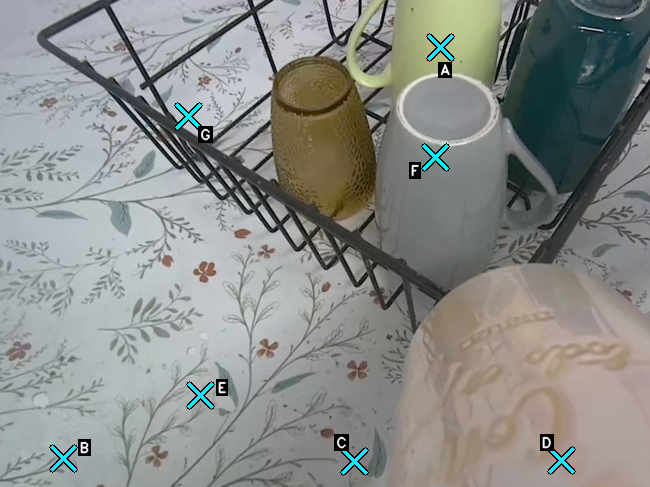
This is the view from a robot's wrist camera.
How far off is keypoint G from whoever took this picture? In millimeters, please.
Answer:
464 millimeters
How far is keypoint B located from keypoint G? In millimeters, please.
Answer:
287 millimeters
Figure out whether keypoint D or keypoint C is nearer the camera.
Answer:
keypoint D
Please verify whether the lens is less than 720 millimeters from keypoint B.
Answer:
yep
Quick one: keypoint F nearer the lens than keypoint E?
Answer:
yep
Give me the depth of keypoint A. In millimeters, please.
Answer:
326 millimeters
